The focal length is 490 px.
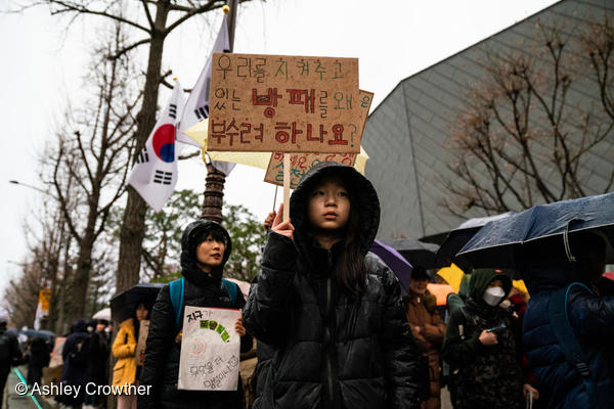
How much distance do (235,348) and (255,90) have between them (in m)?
1.67

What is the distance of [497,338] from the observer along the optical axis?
4195mm

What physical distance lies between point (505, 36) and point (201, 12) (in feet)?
58.8

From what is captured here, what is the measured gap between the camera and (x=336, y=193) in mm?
2404

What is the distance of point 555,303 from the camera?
300 centimetres

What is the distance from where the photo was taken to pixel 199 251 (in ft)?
11.6

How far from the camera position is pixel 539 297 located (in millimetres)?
3143

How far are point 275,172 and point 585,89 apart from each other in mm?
19668

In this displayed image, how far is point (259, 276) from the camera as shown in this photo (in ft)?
7.27

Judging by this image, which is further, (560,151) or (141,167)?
(560,151)

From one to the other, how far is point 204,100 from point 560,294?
5.05 meters

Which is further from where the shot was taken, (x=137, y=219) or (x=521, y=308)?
(x=137, y=219)

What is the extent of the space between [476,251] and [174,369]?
2.60 meters

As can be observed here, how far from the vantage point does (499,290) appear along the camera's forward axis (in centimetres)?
433

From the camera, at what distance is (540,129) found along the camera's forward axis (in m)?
17.5

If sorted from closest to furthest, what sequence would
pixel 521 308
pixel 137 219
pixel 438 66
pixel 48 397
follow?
pixel 521 308
pixel 137 219
pixel 48 397
pixel 438 66

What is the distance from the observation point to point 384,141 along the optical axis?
33.8 meters

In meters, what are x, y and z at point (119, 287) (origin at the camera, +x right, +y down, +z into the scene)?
(-3.01, 1.34, 7.92)

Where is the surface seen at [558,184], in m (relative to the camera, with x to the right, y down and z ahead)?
(11.05, -0.88, 21.73)

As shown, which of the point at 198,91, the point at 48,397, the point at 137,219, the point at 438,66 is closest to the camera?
the point at 198,91

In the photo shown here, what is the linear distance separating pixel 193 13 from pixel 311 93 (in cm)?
723

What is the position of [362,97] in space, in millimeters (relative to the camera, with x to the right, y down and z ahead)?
(525, -1007, 4652)

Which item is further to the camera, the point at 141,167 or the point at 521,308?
the point at 141,167
